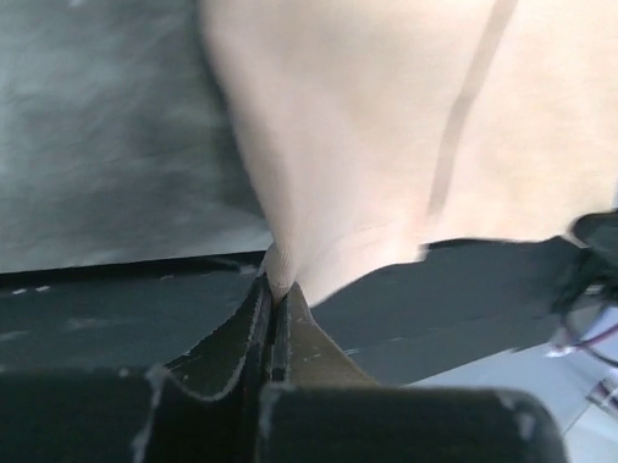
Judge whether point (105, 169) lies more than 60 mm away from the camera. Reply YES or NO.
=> YES
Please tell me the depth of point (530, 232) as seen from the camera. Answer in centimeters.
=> about 25.9 cm
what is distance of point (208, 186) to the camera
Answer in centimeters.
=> about 16.2 cm
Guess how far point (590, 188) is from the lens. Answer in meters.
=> about 0.242 m
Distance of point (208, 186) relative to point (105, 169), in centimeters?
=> about 3.4 cm
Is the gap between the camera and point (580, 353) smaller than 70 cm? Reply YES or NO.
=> YES
